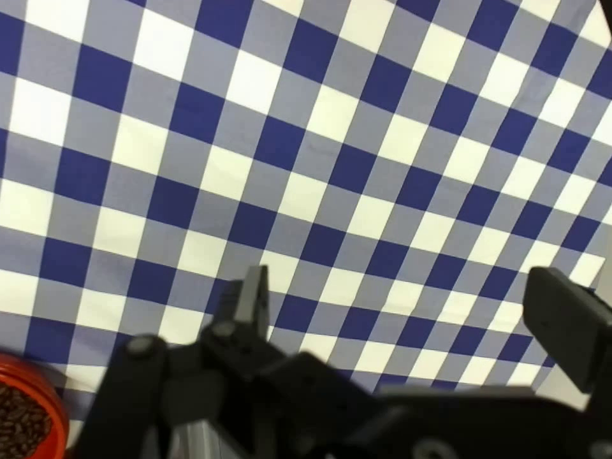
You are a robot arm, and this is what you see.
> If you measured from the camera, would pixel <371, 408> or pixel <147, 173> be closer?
Pixel <371, 408>.
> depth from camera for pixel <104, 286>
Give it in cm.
45.3cm.
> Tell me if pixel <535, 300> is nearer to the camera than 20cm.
Yes.
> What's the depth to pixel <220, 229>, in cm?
45.9cm.
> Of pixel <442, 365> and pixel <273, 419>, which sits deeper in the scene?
Pixel <442, 365>.
